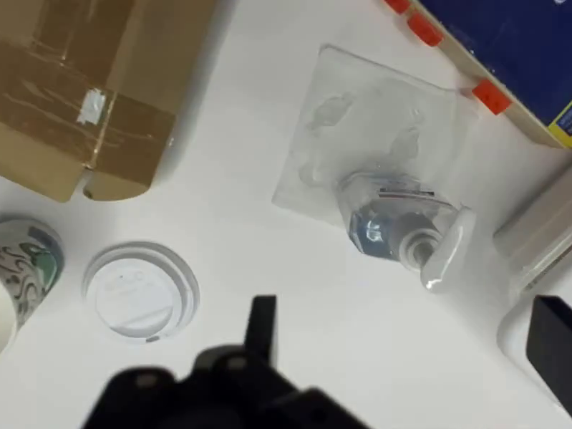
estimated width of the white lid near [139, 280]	8.1 centimetres
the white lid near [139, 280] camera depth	41.2 centimetres
